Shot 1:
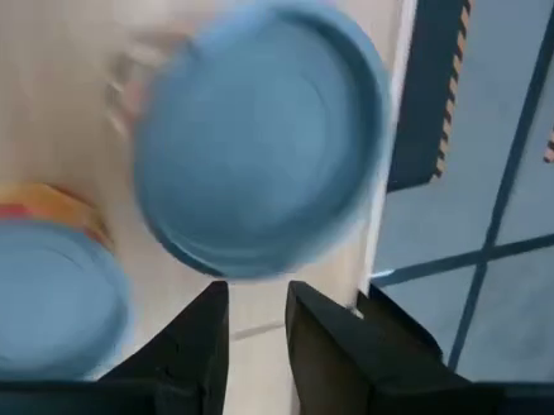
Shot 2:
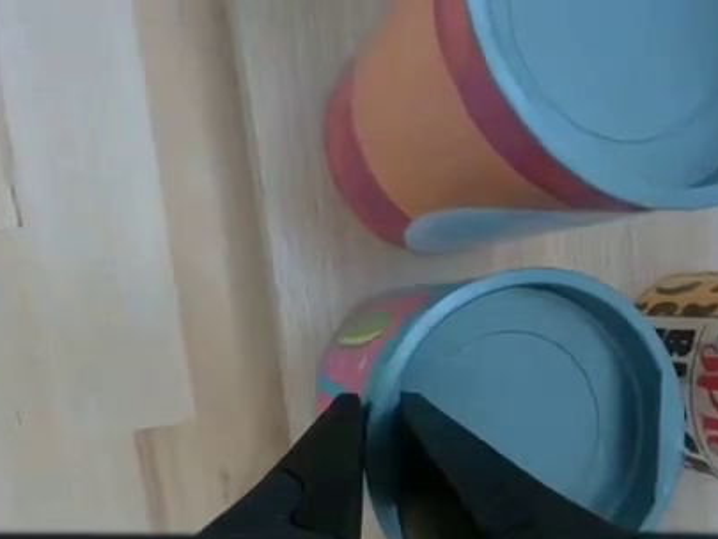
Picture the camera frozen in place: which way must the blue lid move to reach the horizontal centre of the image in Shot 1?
Right.
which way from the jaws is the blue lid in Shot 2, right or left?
Right.
